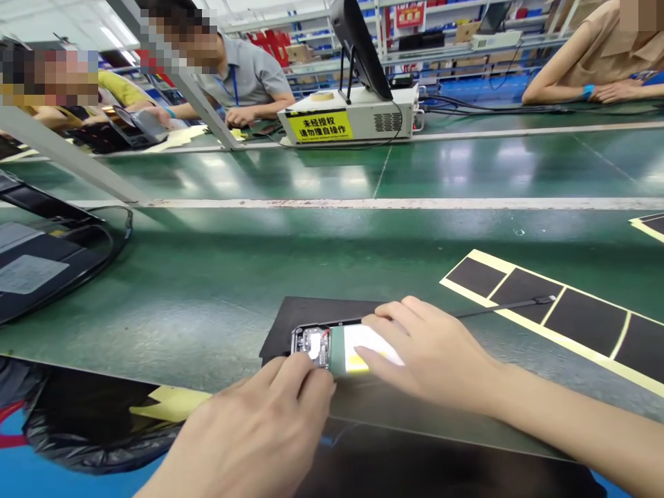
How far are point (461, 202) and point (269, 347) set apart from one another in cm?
44.5

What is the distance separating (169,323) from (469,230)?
502 mm

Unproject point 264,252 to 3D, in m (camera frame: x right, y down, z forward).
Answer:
(-0.117, 0.007, 0.419)

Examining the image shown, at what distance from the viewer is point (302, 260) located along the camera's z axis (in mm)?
377

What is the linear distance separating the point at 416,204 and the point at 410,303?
1.004ft

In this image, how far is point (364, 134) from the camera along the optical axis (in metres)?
0.71

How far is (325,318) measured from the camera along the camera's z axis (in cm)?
29.1

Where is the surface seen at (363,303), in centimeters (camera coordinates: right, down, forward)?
(4.5, 9.9, 29.4)

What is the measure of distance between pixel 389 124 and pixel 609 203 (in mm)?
629

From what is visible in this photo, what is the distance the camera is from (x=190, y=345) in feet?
1.07

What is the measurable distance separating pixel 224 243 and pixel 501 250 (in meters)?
0.50

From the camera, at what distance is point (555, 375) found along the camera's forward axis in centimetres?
17.3

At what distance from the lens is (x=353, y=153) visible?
0.77 metres

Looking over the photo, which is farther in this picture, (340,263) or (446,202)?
(446,202)

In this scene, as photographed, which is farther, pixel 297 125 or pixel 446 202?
pixel 297 125

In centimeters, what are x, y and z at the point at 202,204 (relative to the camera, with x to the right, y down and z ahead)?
(-31.9, -15.0, 62.4)

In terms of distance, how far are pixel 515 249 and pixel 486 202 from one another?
0.15 meters

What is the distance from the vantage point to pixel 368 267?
1.089 feet

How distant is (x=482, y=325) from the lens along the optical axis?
225mm

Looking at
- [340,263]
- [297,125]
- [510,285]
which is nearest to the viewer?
[510,285]

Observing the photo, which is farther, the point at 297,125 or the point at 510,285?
the point at 297,125

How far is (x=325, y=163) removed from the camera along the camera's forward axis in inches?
33.65

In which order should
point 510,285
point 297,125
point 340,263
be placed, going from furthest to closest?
point 297,125 > point 340,263 > point 510,285
